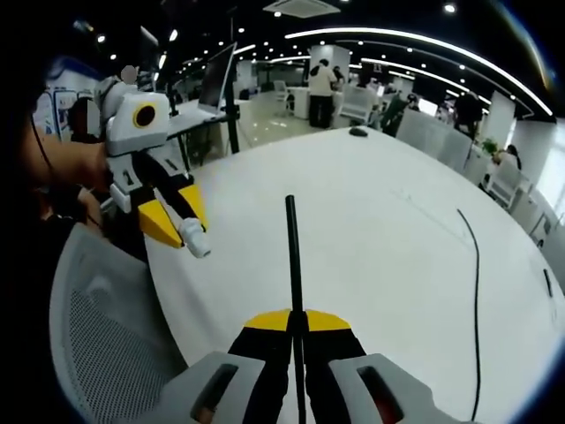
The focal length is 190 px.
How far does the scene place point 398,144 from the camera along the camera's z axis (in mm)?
822

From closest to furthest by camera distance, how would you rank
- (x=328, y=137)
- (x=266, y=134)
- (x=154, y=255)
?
(x=154, y=255) < (x=328, y=137) < (x=266, y=134)

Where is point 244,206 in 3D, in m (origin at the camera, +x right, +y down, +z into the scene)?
(-0.101, -0.028, 0.398)

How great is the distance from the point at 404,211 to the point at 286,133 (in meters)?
3.104

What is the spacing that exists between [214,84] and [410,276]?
75.9cm

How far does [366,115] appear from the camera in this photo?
2453mm

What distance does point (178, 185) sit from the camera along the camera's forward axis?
0.157 meters

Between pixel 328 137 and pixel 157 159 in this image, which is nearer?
pixel 157 159

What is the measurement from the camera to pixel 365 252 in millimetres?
314

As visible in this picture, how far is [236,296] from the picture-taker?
0.815ft

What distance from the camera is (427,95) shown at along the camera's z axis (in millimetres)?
2094

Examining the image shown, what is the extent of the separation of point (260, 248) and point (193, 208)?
17.9 centimetres

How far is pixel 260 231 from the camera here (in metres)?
0.344

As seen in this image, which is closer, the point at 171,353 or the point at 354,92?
the point at 171,353

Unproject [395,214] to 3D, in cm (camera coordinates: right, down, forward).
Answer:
(24.8, -1.1, 39.5)

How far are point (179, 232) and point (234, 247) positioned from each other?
0.610 feet

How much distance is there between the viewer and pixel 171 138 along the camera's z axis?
419 millimetres
